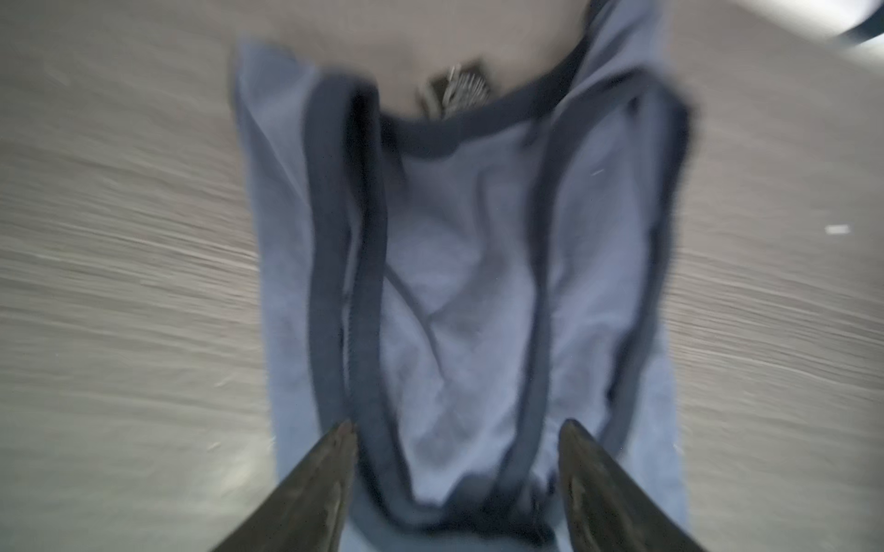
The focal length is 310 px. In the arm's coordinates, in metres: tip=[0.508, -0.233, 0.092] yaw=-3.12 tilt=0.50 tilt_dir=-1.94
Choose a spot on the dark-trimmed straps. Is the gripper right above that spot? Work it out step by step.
Dark-trimmed straps: at (344, 268)
Going straight down, the gripper lands at: (420, 374)
Offset right in the picture ≈ -0.037 m
Offset up in the picture ≈ 0.050 m
Picture right, in the arm's axes = (cos(yaw), sin(yaw)) = (cos(-3.12), sin(-3.12)) = (-1.000, -0.022)
Picture up, in the arm's axes = (-sin(yaw), cos(yaw)) = (0.022, -1.000)
Move = offset right × picture right + offset up × picture up = -0.037 × (-1.000, -0.022) + 0.050 × (0.022, -1.000) = (0.038, -0.049) m
New position = tip + move = (0.508, -0.233) + (0.038, -0.049) = (0.546, -0.282) m
Distance to move = √(0.038² + (-0.049)²) = 0.062 m
Lined up (within 0.02 m)? 0.062 ≥ 0.02, so no
